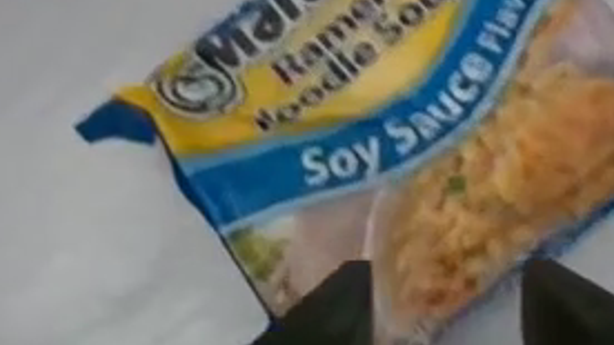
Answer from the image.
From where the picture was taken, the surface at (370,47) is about 7 inches away.
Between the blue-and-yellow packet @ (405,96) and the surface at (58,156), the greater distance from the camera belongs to the surface at (58,156).
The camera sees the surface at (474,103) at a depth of 7 inches.
